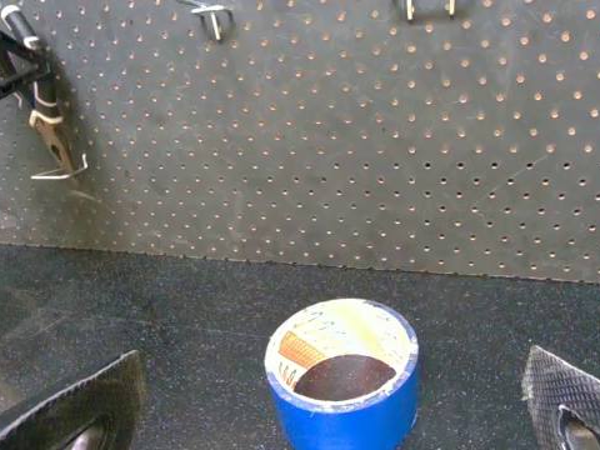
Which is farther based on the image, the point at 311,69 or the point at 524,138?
the point at 311,69

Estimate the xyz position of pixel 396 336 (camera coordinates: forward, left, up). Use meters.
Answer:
(0.260, -0.063, -0.073)

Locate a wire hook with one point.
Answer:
(63, 176)

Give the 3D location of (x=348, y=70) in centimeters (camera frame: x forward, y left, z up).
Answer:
(32.9, -3.9, 12.5)

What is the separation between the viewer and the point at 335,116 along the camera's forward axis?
1.150 feet

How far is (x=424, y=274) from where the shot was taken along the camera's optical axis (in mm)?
384

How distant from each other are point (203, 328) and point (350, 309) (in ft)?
0.514

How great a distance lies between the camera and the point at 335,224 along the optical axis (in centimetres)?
40.0

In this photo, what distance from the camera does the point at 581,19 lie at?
0.847 feet

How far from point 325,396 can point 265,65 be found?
26.8cm

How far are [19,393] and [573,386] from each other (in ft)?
1.290

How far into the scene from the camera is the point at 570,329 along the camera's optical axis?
0.297 meters

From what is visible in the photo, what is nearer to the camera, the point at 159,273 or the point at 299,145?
the point at 299,145

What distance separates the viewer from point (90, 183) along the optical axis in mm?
487

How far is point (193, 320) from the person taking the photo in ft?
1.244

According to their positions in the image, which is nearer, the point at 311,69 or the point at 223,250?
the point at 311,69

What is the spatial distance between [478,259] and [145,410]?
299 mm

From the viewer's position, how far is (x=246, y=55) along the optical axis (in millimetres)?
351
